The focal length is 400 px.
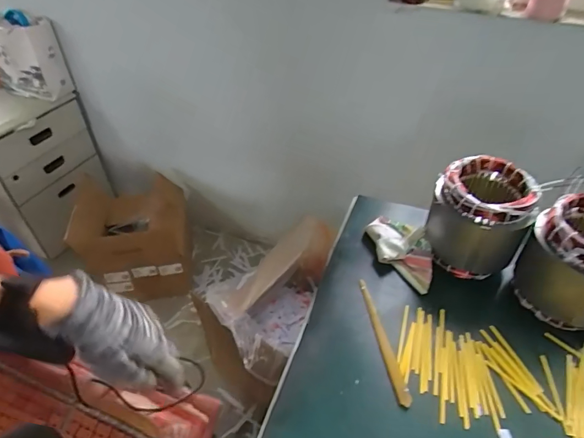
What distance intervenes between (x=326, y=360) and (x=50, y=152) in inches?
53.33

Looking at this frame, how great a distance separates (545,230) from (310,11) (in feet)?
2.56

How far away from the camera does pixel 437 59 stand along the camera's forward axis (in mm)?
1114

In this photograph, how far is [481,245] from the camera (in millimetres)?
608

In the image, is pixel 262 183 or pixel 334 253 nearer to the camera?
pixel 334 253

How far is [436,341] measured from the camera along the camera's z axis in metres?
0.58

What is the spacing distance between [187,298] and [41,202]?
0.63 metres

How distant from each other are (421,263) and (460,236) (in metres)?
0.08

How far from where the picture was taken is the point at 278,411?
0.53 m

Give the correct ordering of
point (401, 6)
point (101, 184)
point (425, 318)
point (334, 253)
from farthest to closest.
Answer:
point (101, 184) > point (401, 6) > point (334, 253) > point (425, 318)

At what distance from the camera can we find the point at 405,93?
124.8 cm

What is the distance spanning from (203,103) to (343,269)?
108.8 centimetres

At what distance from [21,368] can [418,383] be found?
28.72 inches

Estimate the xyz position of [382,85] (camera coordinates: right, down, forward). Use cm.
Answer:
(28.1, -41.7, 122.7)

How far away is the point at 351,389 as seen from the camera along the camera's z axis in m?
0.54

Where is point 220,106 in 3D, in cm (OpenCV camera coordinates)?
(-27.0, -42.6, 151.6)

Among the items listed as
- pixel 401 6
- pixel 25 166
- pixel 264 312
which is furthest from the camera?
pixel 25 166

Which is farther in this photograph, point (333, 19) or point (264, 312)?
point (264, 312)

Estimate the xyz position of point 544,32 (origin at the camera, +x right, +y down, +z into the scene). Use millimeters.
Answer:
(590, -435, 908)

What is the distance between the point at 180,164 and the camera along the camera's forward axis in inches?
63.13

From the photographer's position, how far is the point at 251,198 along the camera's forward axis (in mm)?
1603

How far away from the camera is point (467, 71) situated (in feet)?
3.57
